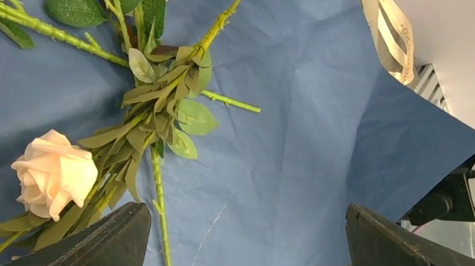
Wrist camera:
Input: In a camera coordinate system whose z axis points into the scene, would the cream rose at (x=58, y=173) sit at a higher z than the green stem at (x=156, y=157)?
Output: no
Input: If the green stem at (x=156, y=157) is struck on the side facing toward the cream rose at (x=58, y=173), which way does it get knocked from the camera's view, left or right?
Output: right
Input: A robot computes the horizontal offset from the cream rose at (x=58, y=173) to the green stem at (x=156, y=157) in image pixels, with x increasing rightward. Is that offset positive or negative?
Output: positive
